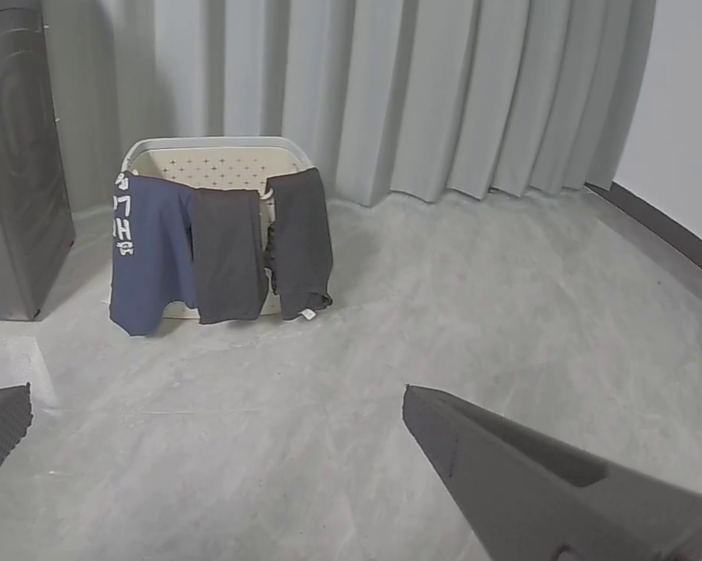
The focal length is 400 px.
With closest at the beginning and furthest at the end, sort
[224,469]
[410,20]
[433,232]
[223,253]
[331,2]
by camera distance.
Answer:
[224,469]
[223,253]
[331,2]
[410,20]
[433,232]

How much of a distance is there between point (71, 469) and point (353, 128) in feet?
3.944

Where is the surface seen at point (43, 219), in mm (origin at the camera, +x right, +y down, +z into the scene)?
(-705, -118, 755)

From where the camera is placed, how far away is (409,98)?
1.323 metres

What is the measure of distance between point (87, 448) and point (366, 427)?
49.2 centimetres

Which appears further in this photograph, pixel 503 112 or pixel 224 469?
pixel 503 112

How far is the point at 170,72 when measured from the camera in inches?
38.75

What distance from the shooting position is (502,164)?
1600 millimetres

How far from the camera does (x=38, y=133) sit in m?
0.689

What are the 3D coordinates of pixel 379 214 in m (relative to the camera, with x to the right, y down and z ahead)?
(0.102, -0.224, 1.438)

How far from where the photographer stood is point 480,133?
145.0cm

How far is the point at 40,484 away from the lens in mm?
508

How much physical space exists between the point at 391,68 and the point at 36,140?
1.020 metres

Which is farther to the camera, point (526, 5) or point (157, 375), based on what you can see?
point (526, 5)

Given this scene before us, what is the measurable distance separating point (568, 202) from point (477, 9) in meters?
0.964

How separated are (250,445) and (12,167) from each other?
70.3 cm

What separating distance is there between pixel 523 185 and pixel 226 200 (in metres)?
1.336

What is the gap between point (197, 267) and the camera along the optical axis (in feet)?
2.329

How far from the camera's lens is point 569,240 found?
58.52 inches

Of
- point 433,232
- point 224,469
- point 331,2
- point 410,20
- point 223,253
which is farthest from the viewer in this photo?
point 433,232

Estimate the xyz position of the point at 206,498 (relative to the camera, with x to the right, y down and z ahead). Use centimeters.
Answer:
(-20.1, 35.3, 59.3)

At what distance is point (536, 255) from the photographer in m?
1.365

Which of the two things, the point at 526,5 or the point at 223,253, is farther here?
the point at 526,5
